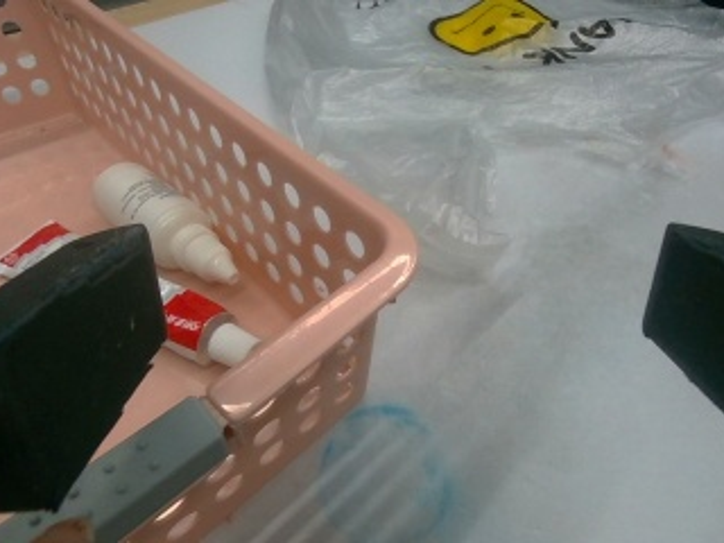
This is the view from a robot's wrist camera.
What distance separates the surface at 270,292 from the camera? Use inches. 8 inches
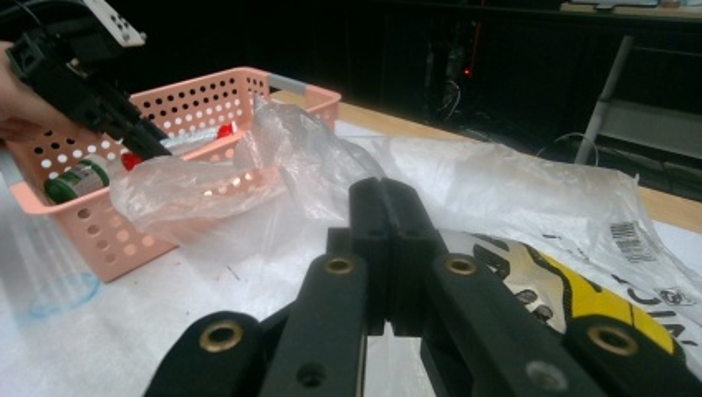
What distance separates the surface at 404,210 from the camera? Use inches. 4 inches
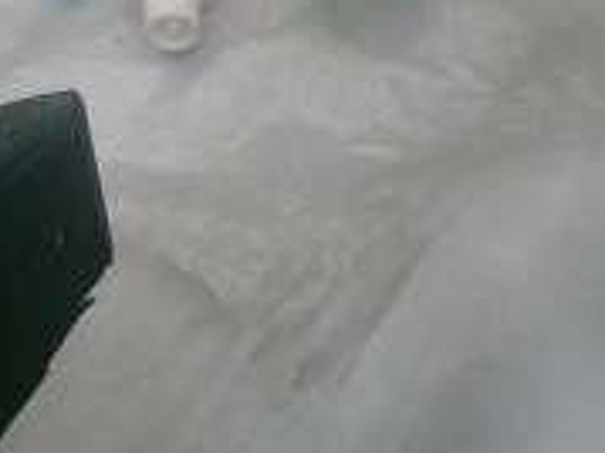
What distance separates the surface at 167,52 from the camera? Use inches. 8 inches
